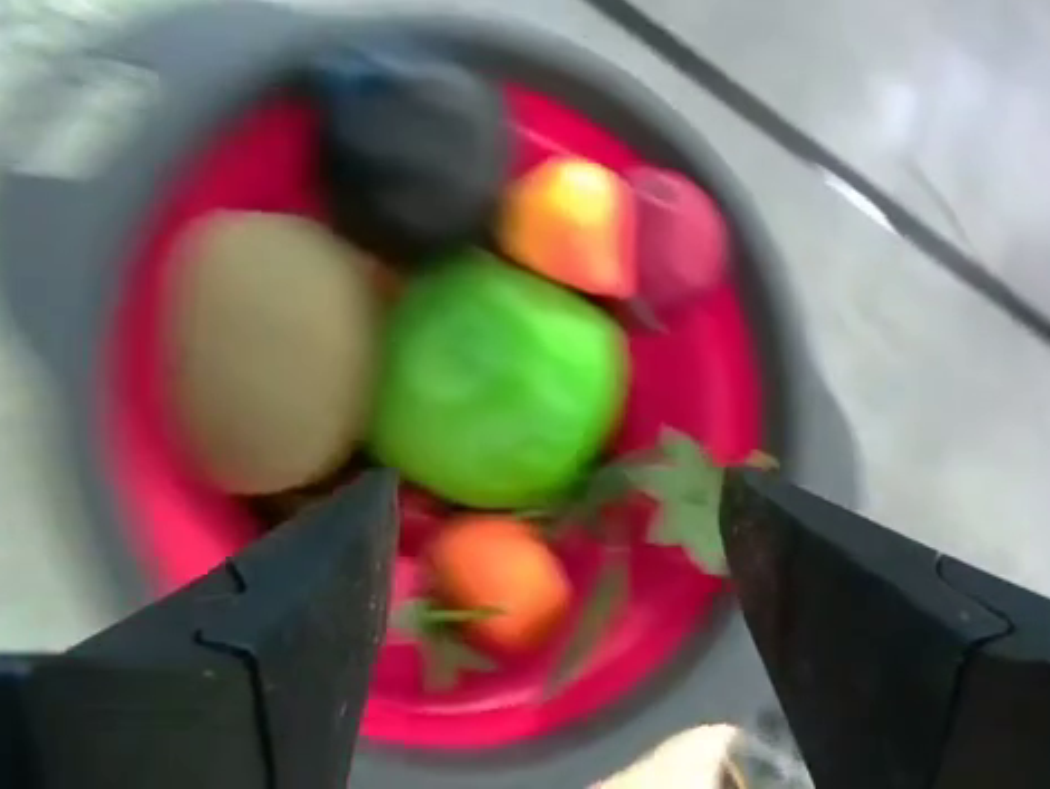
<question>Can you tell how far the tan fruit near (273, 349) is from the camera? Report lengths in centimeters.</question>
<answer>16.8 cm</answer>
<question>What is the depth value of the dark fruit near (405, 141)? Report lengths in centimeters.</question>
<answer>16.7 cm</answer>
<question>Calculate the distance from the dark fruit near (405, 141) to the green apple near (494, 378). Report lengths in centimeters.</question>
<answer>6.1 cm</answer>
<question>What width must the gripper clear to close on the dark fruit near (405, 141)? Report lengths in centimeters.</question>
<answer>4.5 cm</answer>
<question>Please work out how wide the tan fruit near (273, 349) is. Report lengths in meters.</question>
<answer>0.051 m</answer>
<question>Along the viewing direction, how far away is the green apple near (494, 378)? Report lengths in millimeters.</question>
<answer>187 mm</answer>
